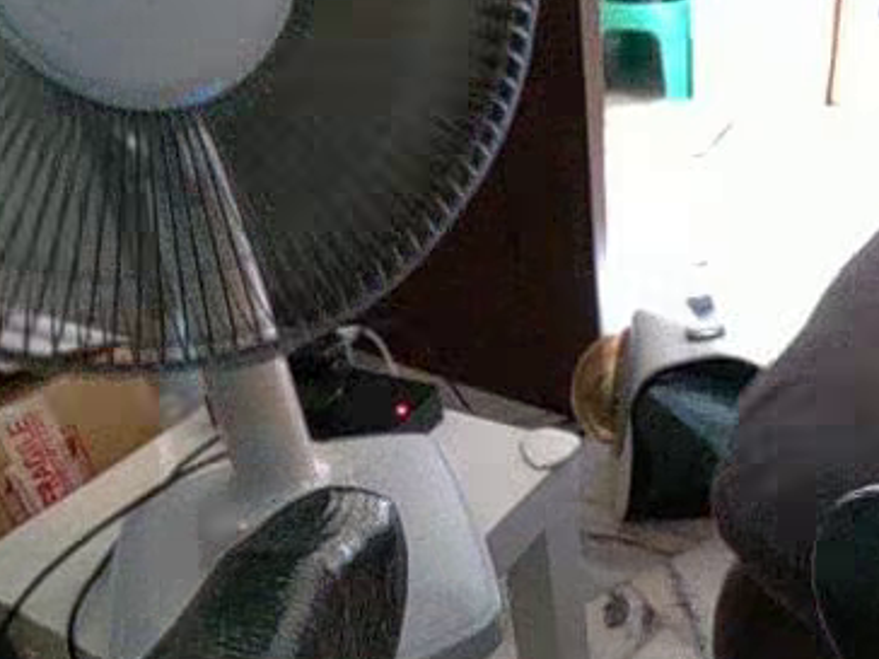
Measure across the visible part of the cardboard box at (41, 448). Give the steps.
Real span ≈ 10.1 cm
Opposite edges: (4, 387), (68, 491)
Apparent span = √((68 − 4)² + (491 − 387)²) = 122 px
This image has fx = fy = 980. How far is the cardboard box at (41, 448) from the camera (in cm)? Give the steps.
Distance = focal length × real span ÷ apparent span = 980 × 10.1 ÷ 122 = 81.1 cm
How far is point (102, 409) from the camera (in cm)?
85.5
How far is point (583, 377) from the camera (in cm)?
123.9
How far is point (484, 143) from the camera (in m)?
0.441
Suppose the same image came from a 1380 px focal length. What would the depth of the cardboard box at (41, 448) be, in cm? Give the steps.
Distance = focal length × real span ÷ apparent span = 1380 × 10.1 ÷ 122 = 114.2 cm
